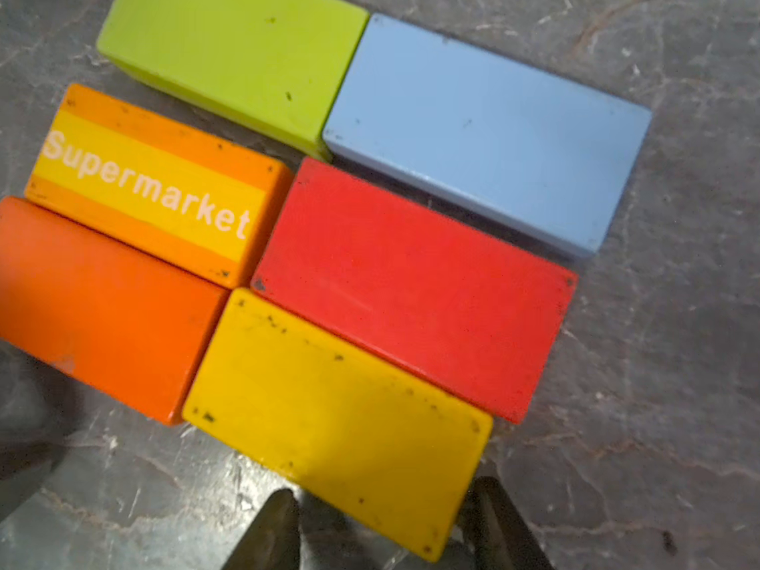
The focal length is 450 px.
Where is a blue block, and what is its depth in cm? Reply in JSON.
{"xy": [494, 134], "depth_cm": 9.0}
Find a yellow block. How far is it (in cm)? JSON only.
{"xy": [303, 401], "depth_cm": 9.1}
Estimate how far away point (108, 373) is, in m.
0.098
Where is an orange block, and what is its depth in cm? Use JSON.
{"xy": [89, 304], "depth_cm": 10.1}
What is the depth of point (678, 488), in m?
0.092
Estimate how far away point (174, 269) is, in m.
0.099
